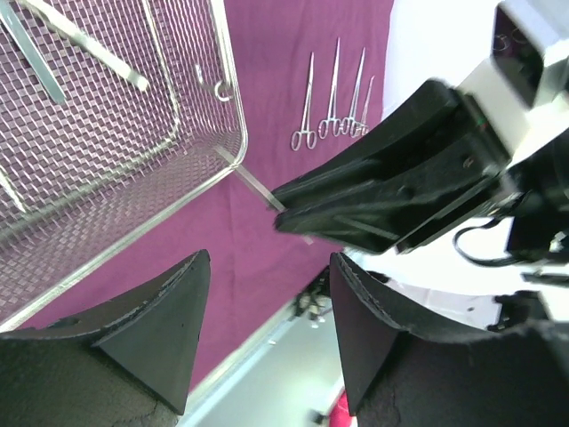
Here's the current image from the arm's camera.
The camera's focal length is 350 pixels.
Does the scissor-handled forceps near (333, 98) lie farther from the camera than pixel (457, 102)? Yes.
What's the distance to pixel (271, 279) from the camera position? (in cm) Looks like 56 cm.
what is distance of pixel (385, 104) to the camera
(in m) 0.84 m, roughly.
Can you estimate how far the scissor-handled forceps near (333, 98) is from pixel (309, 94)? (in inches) About 3 in.
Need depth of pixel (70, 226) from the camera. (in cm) The camera is 26 cm from pixel (70, 226).
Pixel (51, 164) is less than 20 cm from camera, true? No.
